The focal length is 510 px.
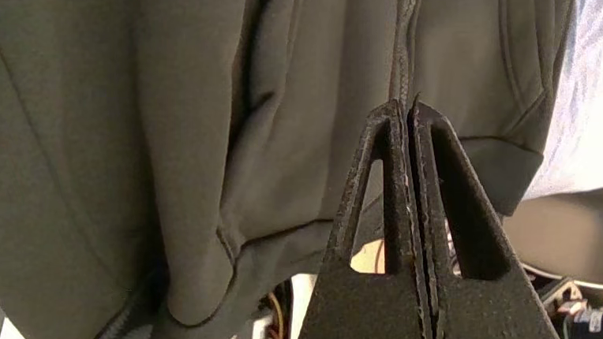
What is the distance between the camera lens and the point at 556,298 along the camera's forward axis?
66.5 cm

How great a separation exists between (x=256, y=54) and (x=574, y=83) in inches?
19.10

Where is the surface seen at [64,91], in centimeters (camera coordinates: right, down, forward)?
(-7.8, -2.6, 17.8)

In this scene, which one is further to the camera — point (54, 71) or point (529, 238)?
point (529, 238)

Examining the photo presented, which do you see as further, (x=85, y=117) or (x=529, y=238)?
(x=529, y=238)

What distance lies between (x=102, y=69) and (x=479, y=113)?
280mm

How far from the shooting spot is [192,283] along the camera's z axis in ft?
0.714

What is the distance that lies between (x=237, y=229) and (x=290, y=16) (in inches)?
4.20

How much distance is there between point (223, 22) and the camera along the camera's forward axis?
18.2 centimetres

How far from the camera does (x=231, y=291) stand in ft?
0.835

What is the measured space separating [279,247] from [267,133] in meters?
0.082

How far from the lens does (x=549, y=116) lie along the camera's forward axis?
0.384m

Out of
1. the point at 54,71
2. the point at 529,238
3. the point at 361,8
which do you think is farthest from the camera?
the point at 529,238

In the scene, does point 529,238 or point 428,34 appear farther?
point 529,238

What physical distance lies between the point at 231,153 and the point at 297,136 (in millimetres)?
45

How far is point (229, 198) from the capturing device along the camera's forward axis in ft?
0.753

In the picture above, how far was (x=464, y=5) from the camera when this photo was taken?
1.021 ft

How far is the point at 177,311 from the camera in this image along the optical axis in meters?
0.227

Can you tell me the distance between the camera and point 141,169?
0.212 metres

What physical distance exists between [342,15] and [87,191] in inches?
5.45

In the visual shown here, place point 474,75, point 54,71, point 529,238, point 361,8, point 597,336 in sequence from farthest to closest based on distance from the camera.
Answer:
point 529,238
point 597,336
point 474,75
point 361,8
point 54,71

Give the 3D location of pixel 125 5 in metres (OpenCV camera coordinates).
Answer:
(-0.059, -0.055, 0.178)

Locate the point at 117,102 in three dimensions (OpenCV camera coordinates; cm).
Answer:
(-6.6, -2.5, 19.2)
